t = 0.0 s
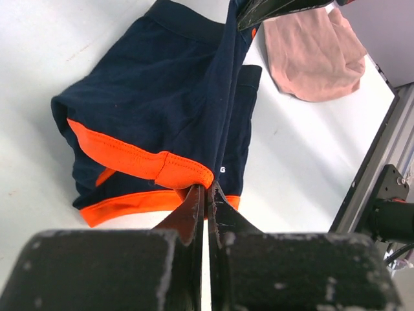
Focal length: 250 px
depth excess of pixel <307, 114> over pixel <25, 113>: 15.3 cm
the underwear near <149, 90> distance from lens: 26.3 cm
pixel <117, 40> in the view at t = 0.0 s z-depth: 27.3 cm
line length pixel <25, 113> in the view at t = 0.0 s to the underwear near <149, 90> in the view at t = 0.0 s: 11.5 cm
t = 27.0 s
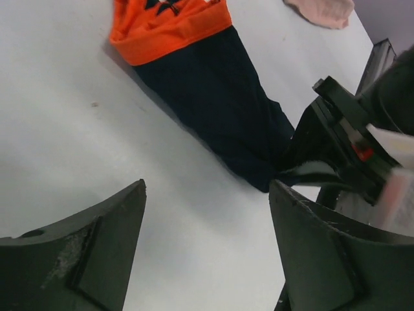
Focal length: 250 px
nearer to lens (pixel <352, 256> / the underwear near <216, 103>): pixel <352, 256>
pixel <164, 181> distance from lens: 20.4 cm
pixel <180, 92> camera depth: 20.0 cm
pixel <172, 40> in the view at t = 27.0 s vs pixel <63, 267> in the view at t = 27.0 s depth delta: 12.2 cm
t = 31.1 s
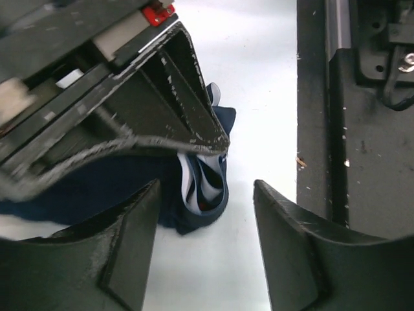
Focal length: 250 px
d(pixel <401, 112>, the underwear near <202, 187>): 16.9 cm
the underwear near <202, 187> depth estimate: 14.4 cm
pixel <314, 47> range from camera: 23.4 cm
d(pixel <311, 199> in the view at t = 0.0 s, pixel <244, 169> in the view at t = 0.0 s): 13.0 cm
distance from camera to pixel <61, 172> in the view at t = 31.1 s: 7.8 cm
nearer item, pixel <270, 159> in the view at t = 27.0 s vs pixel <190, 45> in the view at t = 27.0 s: pixel <190, 45> in the view at t = 27.0 s
